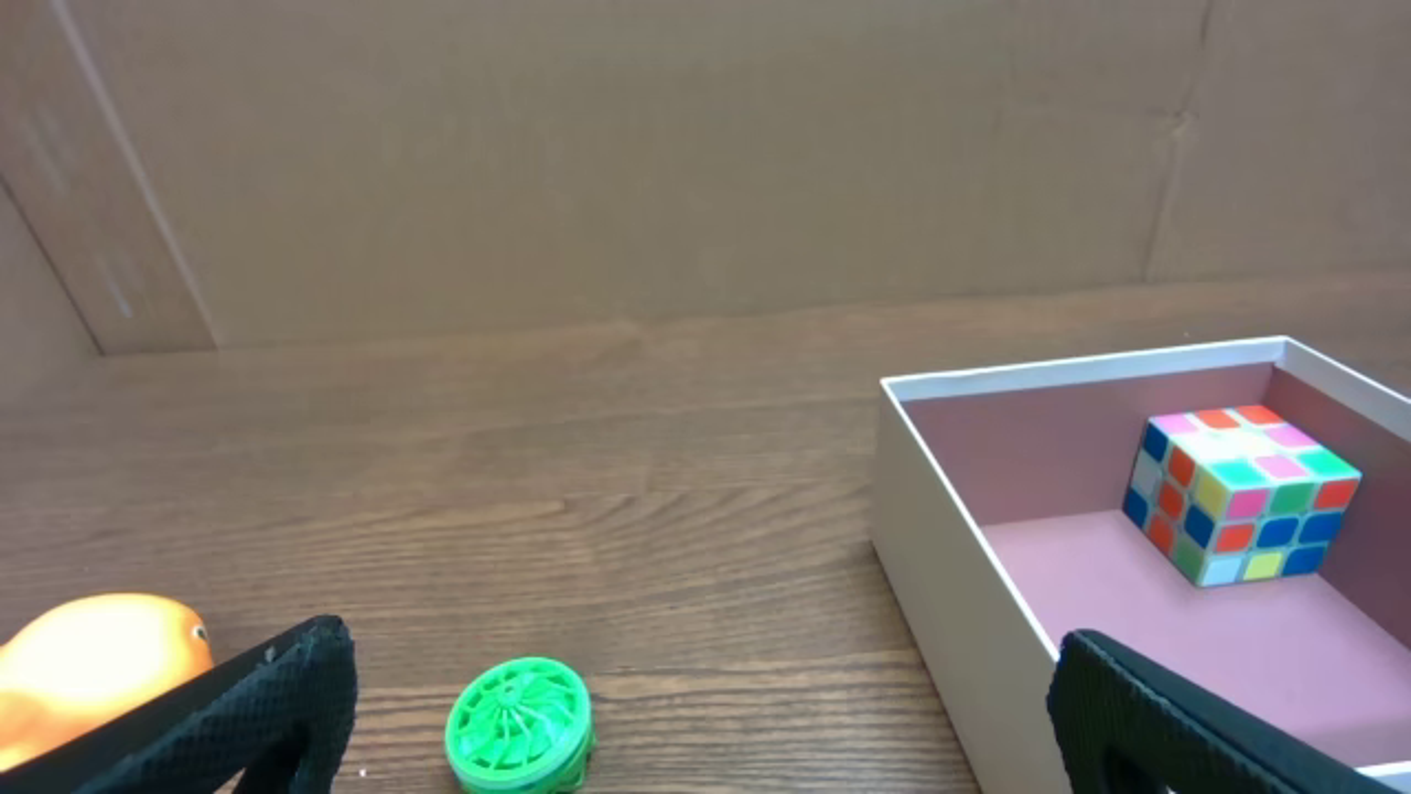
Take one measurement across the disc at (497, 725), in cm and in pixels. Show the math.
Actual span: about 5.1 cm
Opposite edges: (446, 725), (591, 725)
Span in the image = 591 - 446 = 145 px
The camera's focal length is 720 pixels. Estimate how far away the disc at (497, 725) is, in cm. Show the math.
Depth = focal length * actual span / span in the image = 720 * 5.1 / 145 = 25.3 cm
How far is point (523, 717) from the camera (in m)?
0.249
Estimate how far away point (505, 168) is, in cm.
53.9
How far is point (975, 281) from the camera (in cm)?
60.1
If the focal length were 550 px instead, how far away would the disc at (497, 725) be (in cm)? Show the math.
Depth = focal length * actual span / span in the image = 550 * 5.1 / 145 = 19.3 cm
